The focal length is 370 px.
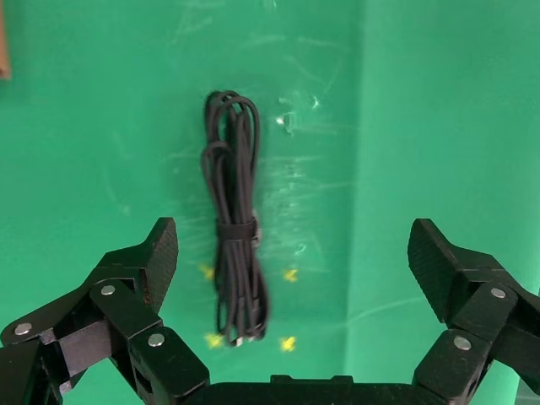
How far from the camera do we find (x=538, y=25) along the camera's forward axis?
25.7cm

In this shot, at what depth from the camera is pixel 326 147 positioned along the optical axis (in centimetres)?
27.4

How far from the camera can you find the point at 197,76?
0.268m

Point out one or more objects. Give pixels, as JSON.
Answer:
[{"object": "data cable", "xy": [234, 229]}]

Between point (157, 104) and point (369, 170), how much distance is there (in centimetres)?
16.6

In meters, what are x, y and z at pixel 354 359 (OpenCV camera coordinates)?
(0.071, 0.133, 0.306)

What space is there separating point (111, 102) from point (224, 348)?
21.4 centimetres

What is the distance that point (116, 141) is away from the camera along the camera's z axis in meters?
0.277

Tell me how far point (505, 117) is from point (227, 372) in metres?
0.299

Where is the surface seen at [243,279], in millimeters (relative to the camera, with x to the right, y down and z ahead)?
(-21, 60, 284)

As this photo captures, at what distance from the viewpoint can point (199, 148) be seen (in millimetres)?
277

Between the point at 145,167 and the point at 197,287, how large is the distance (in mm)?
103

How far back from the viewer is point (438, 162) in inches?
10.83

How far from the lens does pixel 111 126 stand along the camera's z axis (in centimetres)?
27.6

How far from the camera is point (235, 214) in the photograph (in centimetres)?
27.6
